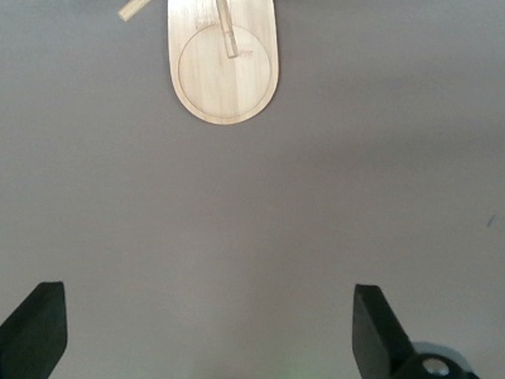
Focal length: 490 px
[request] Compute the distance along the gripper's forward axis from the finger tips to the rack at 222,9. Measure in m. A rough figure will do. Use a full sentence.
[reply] The gripper's remaining advance to be level with the rack at 222,9 is 0.33 m.
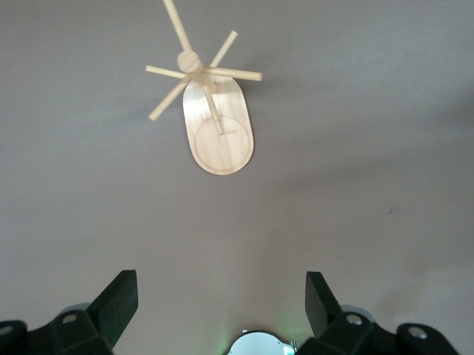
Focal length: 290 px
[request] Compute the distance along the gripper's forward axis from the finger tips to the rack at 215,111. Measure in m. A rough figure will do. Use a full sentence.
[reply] The gripper's remaining advance to be level with the rack at 215,111 is 0.35 m.
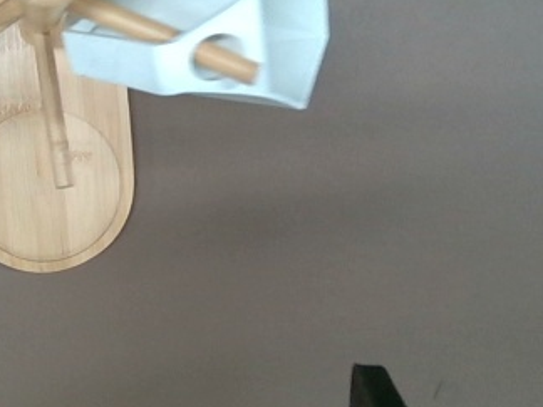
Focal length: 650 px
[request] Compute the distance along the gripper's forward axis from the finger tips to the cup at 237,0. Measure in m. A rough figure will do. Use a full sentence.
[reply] The gripper's remaining advance to be level with the cup at 237,0 is 0.09 m.
